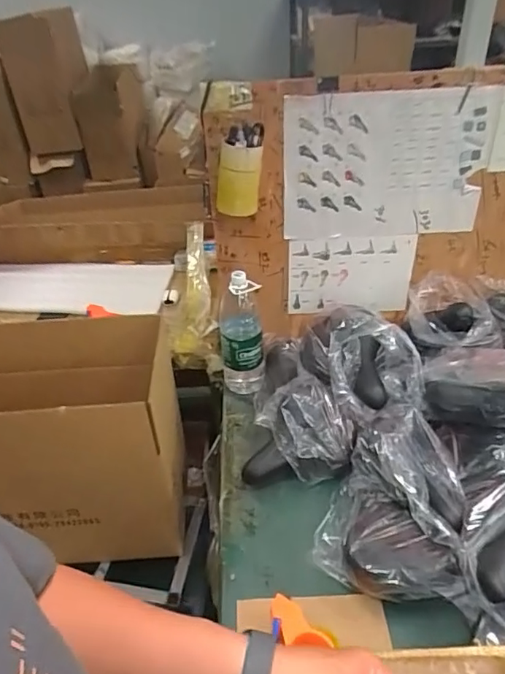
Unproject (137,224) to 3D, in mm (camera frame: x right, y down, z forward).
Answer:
(-383, -375, 1662)

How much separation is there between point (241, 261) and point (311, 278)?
172mm

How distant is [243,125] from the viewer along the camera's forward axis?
39.41 inches

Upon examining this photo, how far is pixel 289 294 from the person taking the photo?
1.23 m

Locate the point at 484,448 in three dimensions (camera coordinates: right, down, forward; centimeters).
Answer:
(41.7, 20.0, 91.1)

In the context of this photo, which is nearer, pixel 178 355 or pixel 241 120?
pixel 241 120

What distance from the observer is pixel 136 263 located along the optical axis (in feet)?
5.48

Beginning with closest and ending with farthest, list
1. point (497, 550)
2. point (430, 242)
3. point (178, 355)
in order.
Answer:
1. point (497, 550)
2. point (430, 242)
3. point (178, 355)

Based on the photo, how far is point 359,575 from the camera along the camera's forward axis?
823 millimetres

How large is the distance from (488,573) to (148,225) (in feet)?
4.50

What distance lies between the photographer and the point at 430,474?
827mm

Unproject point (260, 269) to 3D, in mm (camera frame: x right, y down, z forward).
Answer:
(20, -160, 1191)

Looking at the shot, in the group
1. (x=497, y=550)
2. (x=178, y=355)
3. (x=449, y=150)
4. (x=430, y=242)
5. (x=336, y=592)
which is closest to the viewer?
(x=497, y=550)

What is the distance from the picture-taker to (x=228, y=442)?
1.18 m

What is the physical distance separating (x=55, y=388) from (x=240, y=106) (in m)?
0.82

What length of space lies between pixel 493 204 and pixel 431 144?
0.666 ft

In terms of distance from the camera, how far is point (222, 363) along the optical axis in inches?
51.86

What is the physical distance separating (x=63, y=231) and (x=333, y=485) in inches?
48.51

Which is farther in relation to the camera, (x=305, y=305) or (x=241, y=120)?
(x=305, y=305)

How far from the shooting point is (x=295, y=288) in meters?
1.22

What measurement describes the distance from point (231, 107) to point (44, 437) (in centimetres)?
77.6

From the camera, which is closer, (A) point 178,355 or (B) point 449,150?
(B) point 449,150

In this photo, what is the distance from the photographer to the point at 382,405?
102.1 cm
